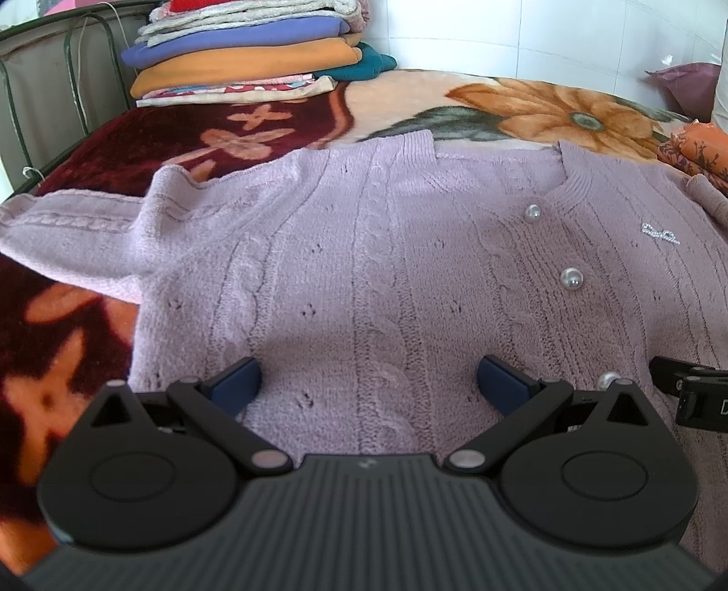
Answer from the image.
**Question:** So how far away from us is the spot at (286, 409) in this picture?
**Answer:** The estimated depth of the spot at (286, 409) from the camera is 0.128 metres.

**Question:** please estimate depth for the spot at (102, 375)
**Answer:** The spot at (102, 375) sits 0.138 metres from the camera.

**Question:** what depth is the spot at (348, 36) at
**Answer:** Measured from the camera, the spot at (348, 36) is 0.549 metres away.

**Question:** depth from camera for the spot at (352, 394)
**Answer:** Relative to the camera, the spot at (352, 394) sits at a depth of 0.133 metres.

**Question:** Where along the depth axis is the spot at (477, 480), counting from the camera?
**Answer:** The distance from the camera to the spot at (477, 480) is 0.053 metres.

